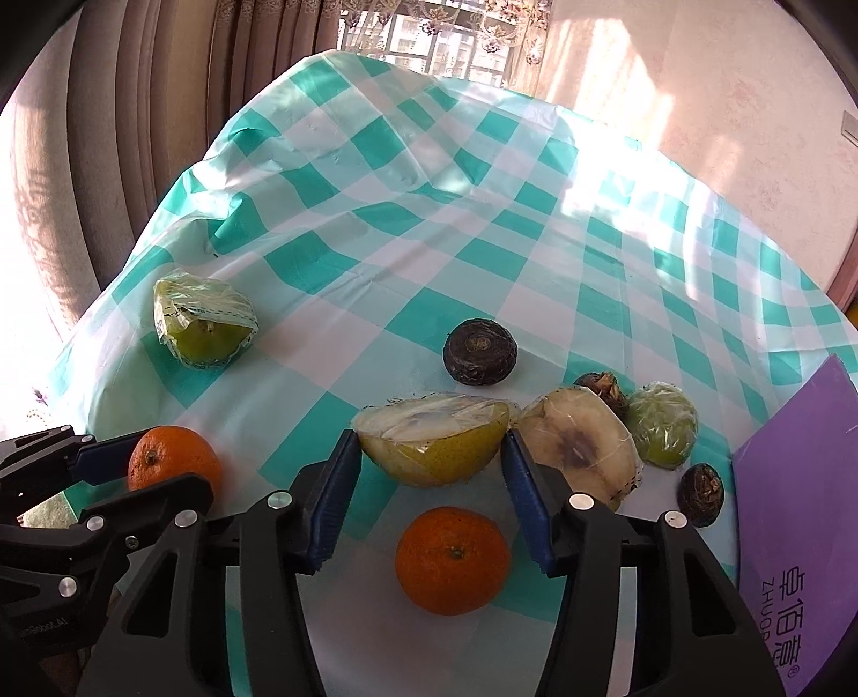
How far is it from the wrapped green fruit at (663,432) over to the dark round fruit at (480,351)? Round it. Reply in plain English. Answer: ~0.12 m
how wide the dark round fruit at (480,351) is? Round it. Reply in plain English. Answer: 0.04 m wide.
